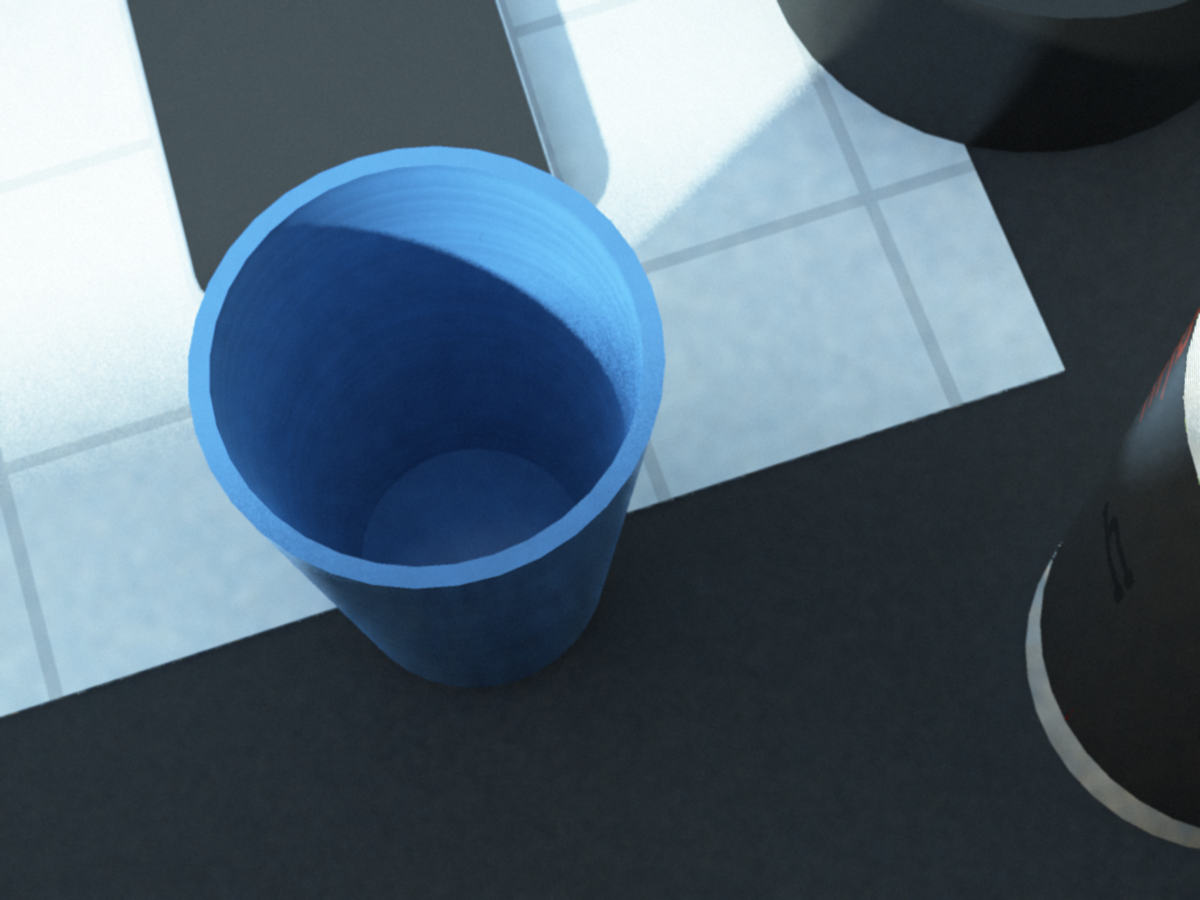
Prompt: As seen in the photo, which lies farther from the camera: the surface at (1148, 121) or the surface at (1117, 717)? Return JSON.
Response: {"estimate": "surface at (1148, 121)"}

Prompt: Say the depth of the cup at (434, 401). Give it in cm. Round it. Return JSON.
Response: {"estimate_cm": 37}

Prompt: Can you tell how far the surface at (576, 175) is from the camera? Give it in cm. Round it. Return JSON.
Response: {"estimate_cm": 41}

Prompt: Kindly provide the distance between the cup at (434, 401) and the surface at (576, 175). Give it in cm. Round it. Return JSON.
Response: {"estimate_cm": 7}

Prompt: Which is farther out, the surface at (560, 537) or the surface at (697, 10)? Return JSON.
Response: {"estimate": "surface at (697, 10)"}

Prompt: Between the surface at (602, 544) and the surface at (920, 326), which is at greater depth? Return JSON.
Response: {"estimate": "surface at (920, 326)"}

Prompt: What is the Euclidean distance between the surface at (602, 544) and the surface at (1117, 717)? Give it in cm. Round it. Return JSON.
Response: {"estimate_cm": 9}

